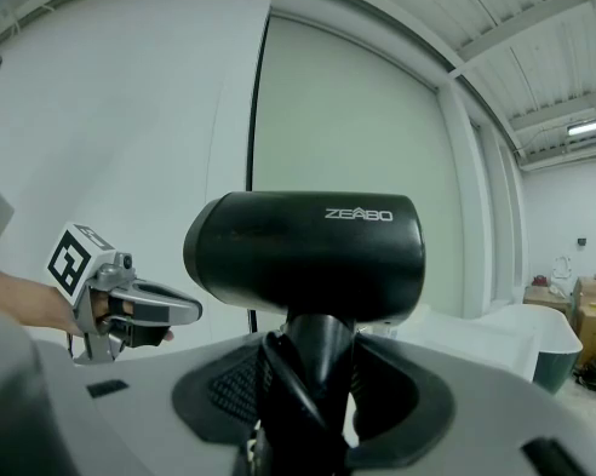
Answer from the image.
Determine whether the spot at pixel 446,213 is positioned farther from the camera than the spot at pixel 202,101. yes
Need depth of the spot at pixel 454,265 from the camera. Use cm. No need to be exact. 106 cm
Give me the depth of the spot at pixel 387,202. Use cm. No need to be exact. 9 cm
Need the closer of the spot at pixel 304,225 and the spot at pixel 447,101 to the camera. the spot at pixel 304,225
Find the distance between the spot at pixel 423,201 and the camera. Use cm. No need to be exact. 96 cm
How far from the spot at pixel 446,213 is the spot at pixel 304,225? Use cm. No need to be exact. 142 cm
